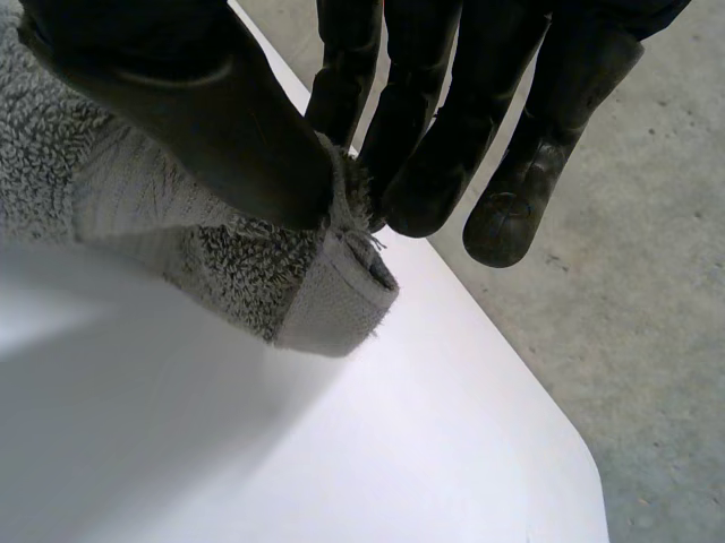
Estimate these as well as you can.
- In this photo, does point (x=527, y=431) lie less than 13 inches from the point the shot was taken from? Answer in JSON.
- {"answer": false}
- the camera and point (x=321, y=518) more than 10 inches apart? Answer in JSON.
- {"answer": false}
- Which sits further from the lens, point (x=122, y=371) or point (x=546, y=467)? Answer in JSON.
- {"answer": "point (x=546, y=467)"}
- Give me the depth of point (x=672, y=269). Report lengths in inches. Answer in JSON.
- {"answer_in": 18.9}
